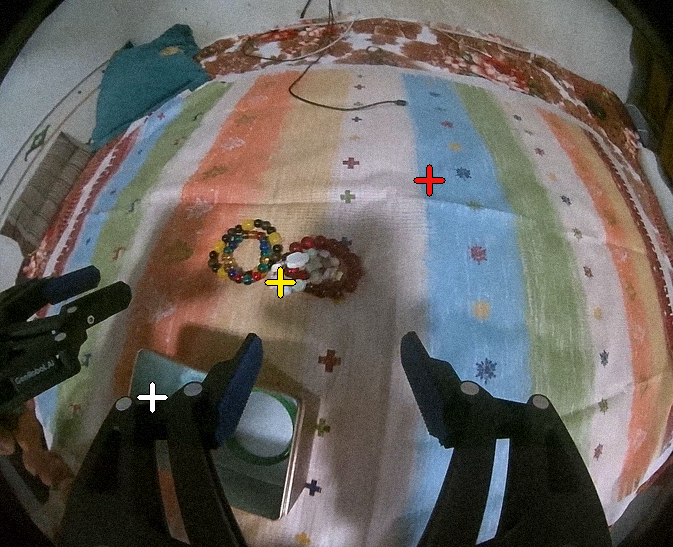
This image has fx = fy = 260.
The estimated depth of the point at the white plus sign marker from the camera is 16 centimetres.
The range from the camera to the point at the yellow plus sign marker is 24 centimetres.
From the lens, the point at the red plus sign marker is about 28 centimetres away.
